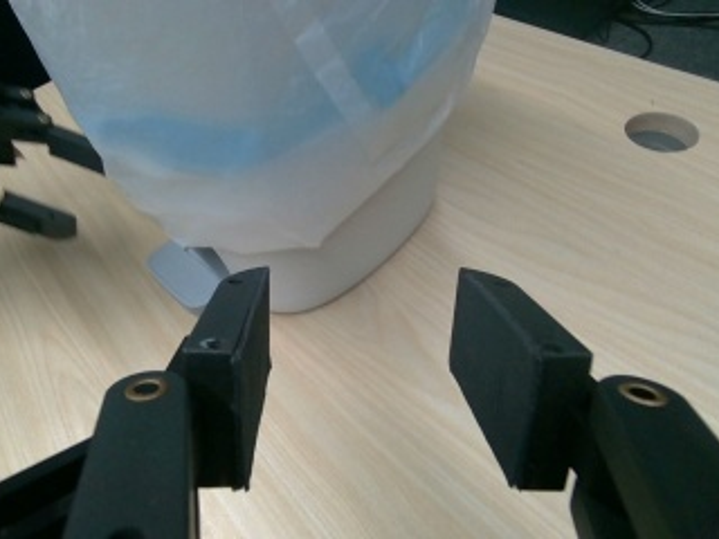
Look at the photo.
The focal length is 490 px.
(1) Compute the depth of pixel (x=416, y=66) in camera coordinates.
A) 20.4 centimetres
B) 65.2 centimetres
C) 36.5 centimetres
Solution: A) 20.4 centimetres
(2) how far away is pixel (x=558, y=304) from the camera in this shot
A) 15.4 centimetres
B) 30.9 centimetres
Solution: B) 30.9 centimetres
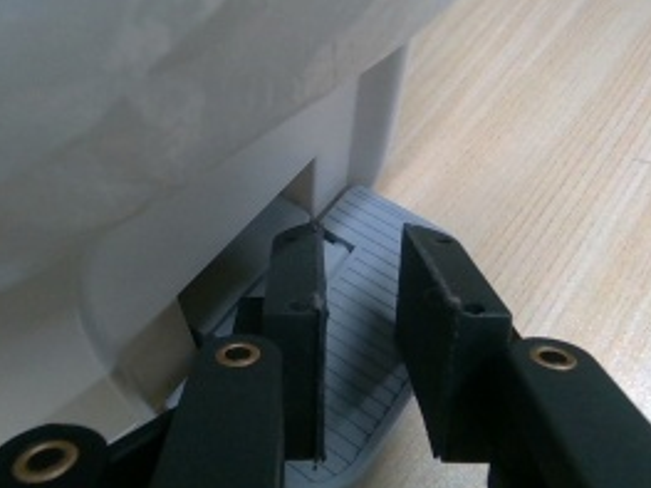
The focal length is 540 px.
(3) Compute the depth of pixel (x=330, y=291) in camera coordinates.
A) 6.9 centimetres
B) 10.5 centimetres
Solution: B) 10.5 centimetres
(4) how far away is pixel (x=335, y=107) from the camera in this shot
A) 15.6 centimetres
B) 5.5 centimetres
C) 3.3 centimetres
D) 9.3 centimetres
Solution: D) 9.3 centimetres
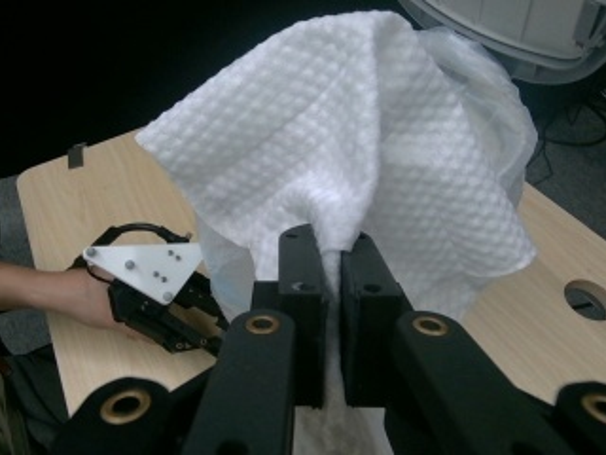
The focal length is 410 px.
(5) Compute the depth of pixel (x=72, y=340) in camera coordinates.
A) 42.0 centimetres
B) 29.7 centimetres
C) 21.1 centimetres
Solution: A) 42.0 centimetres
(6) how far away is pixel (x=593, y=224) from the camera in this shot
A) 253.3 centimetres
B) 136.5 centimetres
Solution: B) 136.5 centimetres
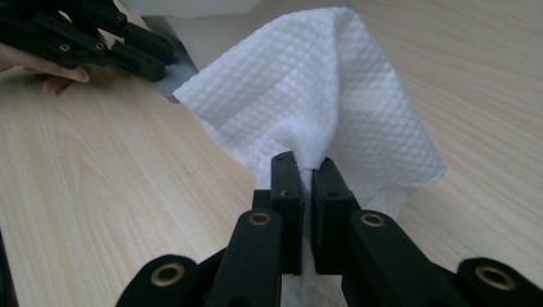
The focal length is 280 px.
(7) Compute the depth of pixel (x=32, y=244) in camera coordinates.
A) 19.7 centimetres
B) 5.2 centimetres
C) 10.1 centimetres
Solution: A) 19.7 centimetres
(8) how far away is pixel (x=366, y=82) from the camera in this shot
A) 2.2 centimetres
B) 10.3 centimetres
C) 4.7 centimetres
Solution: B) 10.3 centimetres
